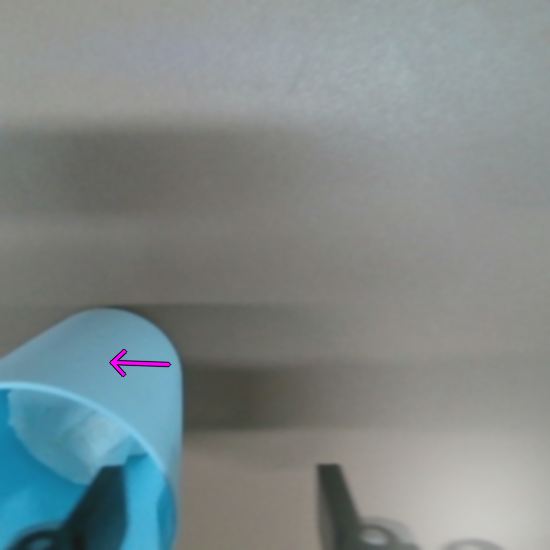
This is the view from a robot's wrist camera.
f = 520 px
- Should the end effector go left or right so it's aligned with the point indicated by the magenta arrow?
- The answer is left.
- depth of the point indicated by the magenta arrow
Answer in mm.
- Its depth is about 157 millimetres.
